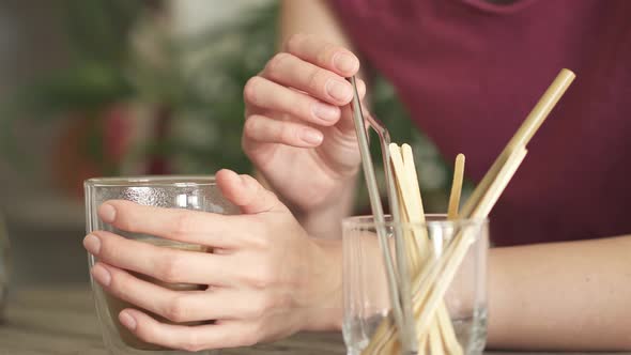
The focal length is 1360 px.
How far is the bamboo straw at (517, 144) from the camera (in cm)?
68.7
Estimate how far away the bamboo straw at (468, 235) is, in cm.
66.3
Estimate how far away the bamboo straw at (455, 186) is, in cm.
71.1
